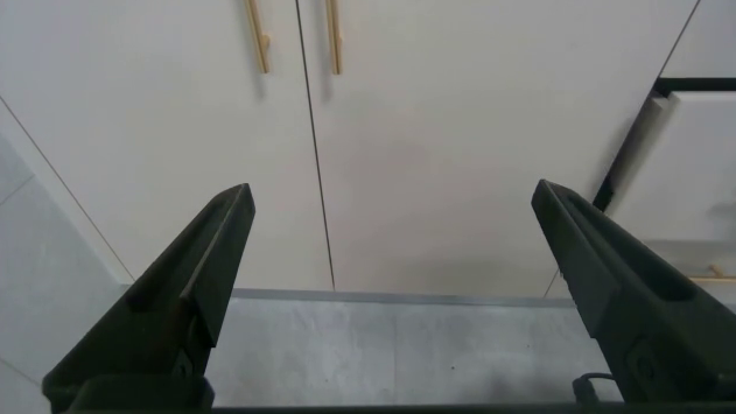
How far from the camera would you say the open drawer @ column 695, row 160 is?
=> 44.2 cm.
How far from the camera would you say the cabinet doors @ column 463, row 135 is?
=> 43.0 cm.
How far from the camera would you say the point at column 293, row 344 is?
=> 67.4 cm.
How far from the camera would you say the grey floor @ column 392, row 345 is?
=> 67.0 cm.
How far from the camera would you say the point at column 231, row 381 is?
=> 63.7 cm.
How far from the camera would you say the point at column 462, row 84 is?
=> 39.1 cm.
